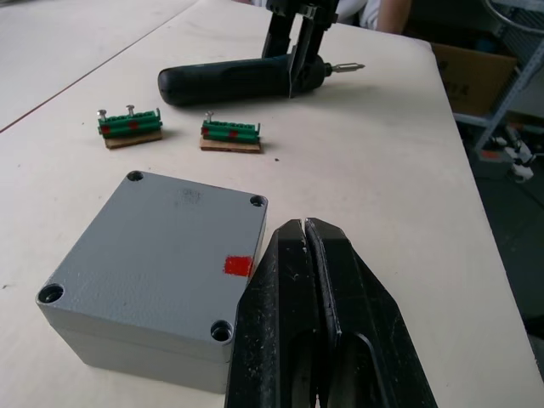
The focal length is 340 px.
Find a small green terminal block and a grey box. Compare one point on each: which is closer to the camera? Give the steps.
Small green terminal block: pixel (216, 131), depth ≈ 27.3 cm
Grey box: pixel (142, 297), depth ≈ 12.0 cm
Compare the depths: 12.0 < 27.3
Closer to the camera: grey box
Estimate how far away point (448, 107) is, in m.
0.39
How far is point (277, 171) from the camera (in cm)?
26.5
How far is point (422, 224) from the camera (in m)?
0.24
